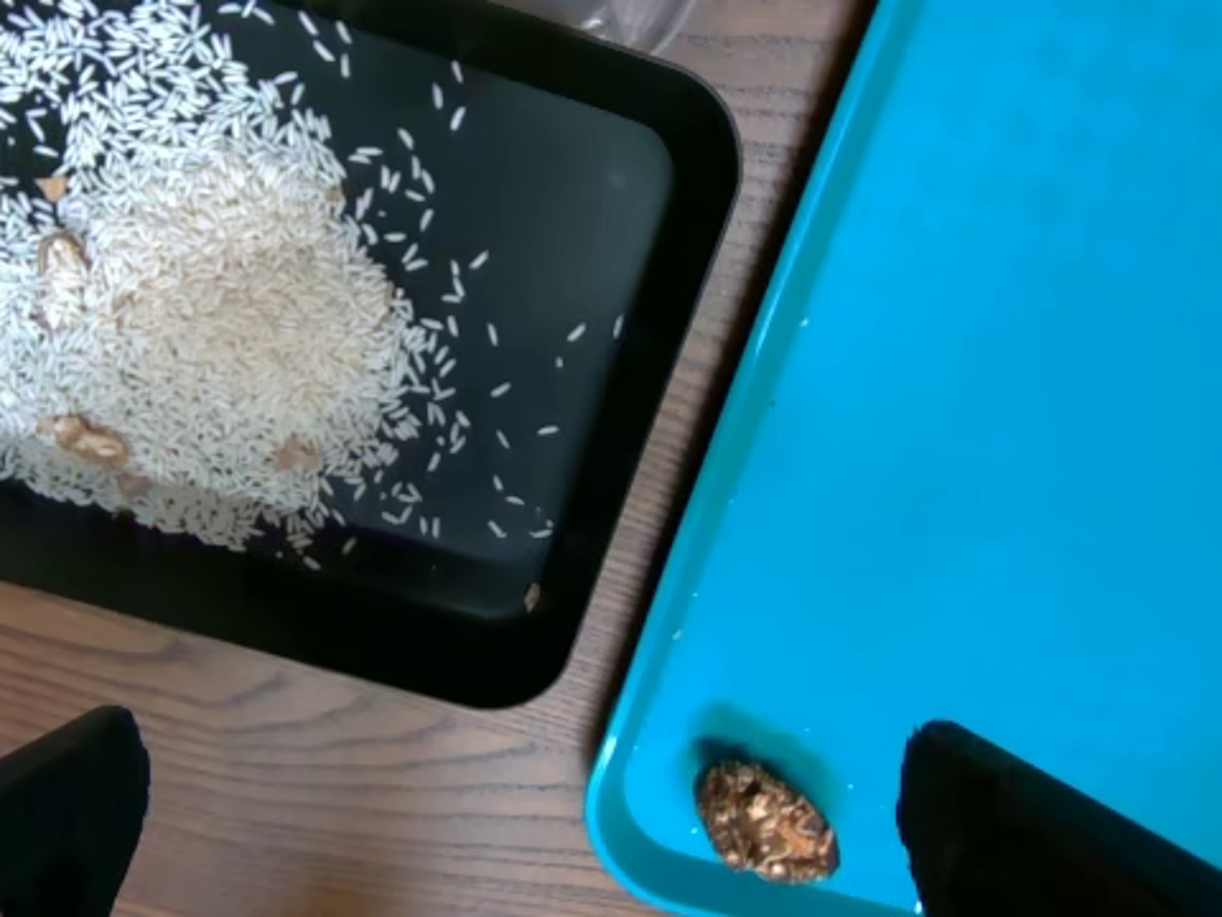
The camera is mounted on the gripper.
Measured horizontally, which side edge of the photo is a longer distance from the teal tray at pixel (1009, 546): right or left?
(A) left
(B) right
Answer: A
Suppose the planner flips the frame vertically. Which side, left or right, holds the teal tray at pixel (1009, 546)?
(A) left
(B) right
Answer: B
